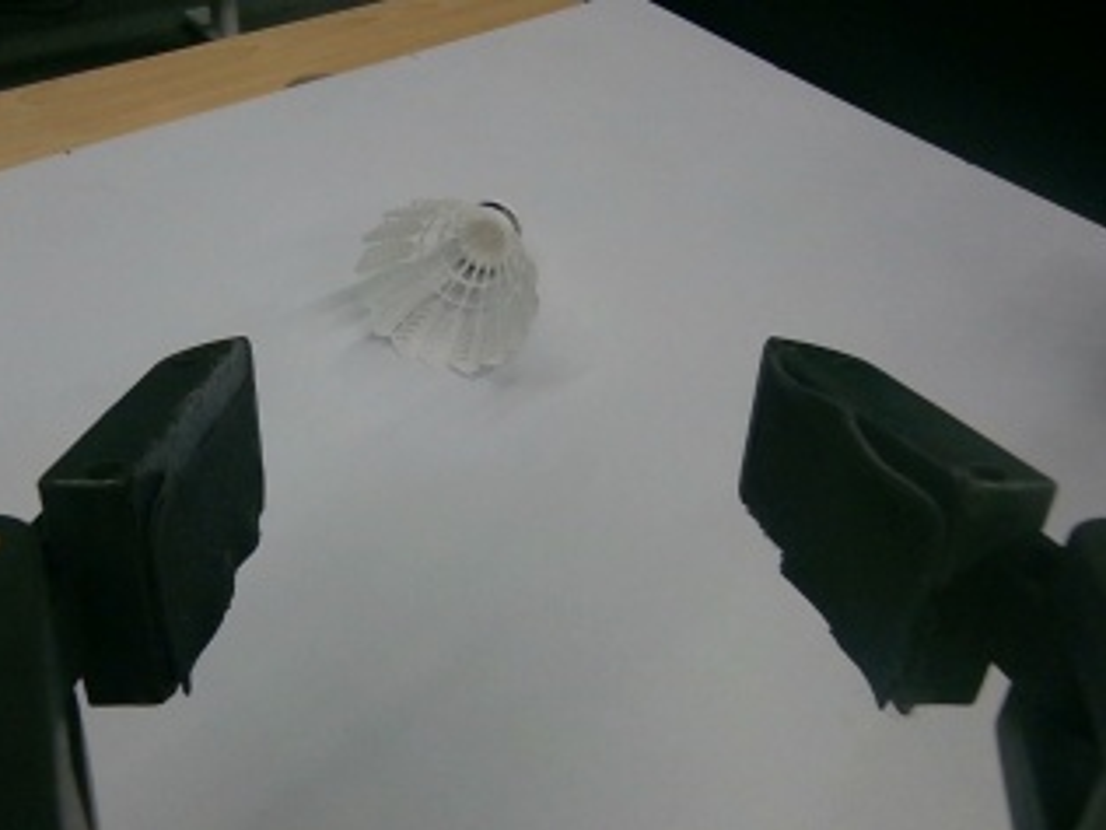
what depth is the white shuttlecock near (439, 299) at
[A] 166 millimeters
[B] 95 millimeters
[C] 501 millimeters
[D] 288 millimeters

[D]

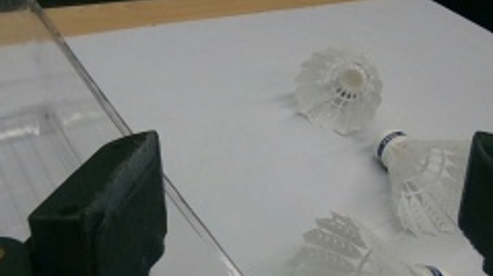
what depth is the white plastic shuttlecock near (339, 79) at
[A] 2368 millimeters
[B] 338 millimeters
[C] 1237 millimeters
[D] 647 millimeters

[B]

